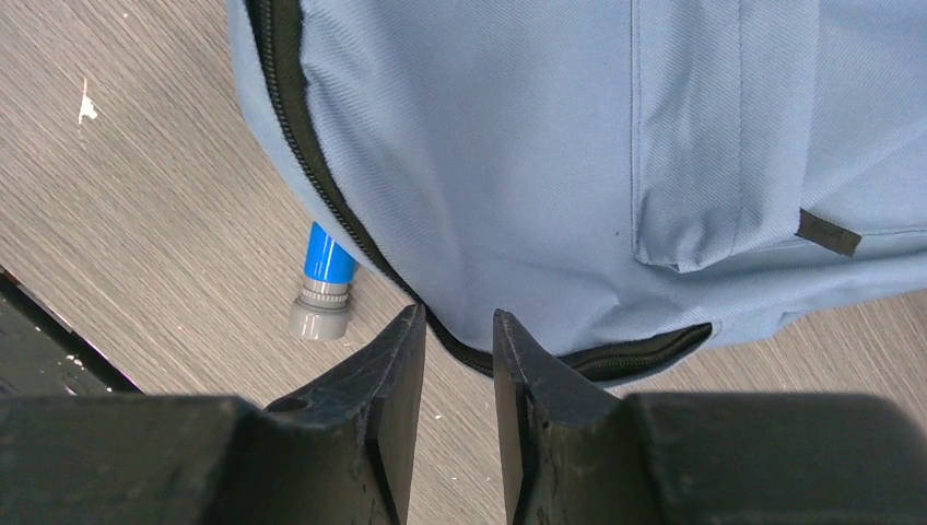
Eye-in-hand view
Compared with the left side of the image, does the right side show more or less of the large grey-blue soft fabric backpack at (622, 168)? More
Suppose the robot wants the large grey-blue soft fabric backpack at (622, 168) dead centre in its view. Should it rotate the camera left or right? Right
